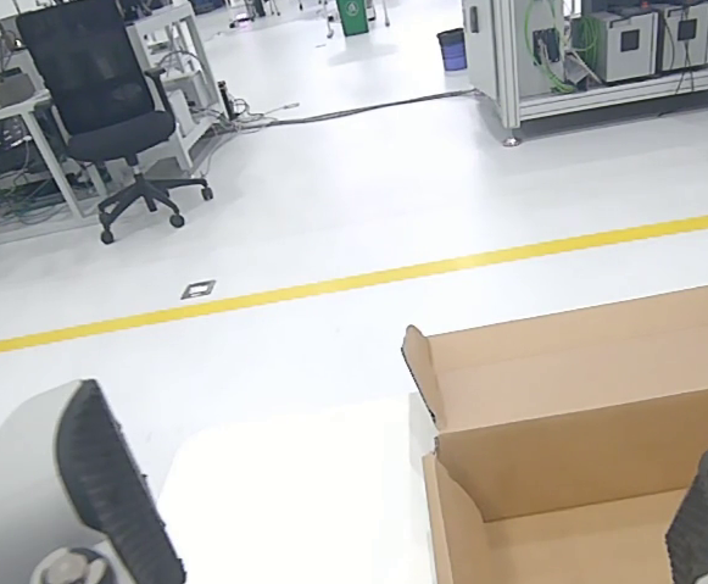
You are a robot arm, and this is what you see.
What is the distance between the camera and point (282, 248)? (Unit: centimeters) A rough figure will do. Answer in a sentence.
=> The depth of point (282, 248) is 257 cm.
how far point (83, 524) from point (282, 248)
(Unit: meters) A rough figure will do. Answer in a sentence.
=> The Euclidean distance from point (83, 524) to point (282, 248) measures 2.51 m.
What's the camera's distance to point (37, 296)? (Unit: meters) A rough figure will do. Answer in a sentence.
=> Point (37, 296) sits 2.67 m from the camera.
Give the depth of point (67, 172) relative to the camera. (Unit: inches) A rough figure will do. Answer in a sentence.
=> The distance between the lens and point (67, 172) is 142 in.
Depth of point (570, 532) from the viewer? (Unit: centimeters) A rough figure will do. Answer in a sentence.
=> The z-distance from the camera to point (570, 532) is 32 cm.
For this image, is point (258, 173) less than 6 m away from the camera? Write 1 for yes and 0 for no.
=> 1
